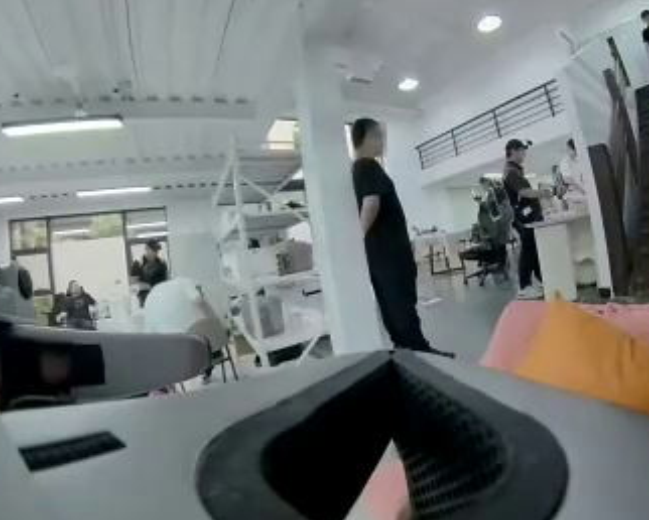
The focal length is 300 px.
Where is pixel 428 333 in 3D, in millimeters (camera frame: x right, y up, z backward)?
(860, -651, -2505)

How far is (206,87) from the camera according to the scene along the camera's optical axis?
8.915 feet

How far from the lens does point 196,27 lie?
1.844 m

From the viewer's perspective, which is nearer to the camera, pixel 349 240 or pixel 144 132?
pixel 349 240

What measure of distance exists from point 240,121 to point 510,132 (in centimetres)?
556.4

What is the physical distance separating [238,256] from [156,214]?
168.05 inches

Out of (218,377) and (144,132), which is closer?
(218,377)

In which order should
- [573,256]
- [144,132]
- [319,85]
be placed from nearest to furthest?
[319,85]
[573,256]
[144,132]

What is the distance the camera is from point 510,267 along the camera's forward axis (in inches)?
156.39

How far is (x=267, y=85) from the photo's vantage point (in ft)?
8.999

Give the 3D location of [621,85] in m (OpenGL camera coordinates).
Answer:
(4.578, 2.611, -2.795)

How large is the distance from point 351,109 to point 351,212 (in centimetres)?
534.2

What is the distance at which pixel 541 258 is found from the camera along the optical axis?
2203mm

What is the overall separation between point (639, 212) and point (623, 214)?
62.6cm

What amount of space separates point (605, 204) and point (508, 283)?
6.004 feet

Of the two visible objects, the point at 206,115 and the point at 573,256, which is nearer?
the point at 573,256

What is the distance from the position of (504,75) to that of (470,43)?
44.68 inches

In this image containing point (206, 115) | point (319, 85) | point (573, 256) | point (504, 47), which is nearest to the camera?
point (319, 85)

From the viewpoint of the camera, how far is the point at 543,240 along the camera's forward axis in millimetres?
2159

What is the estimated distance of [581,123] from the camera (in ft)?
5.827

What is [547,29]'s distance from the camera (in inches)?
166.07

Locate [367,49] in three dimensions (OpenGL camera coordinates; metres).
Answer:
(0.744, 4.387, -5.379)

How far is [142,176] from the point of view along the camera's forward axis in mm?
4420
